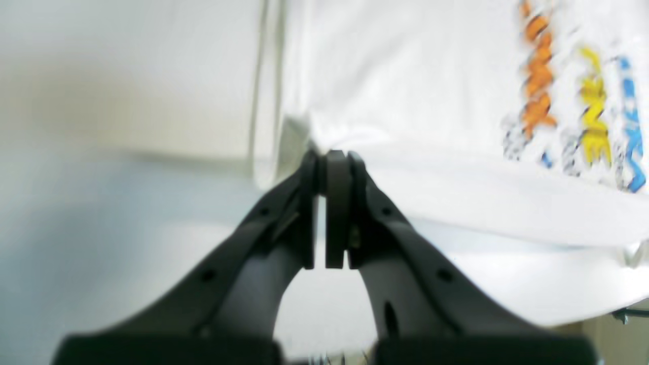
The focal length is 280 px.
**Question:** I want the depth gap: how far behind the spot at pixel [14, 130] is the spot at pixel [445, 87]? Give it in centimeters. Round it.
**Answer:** about 11 centimetres

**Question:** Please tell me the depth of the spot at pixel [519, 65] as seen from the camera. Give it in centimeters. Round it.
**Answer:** about 28 centimetres

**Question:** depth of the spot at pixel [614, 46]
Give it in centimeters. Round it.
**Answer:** about 35 centimetres

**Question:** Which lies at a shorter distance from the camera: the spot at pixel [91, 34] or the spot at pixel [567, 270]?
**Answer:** the spot at pixel [91, 34]

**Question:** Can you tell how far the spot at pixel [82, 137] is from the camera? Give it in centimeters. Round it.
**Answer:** about 15 centimetres

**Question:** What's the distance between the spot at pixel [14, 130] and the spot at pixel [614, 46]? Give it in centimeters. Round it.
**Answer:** about 60 centimetres

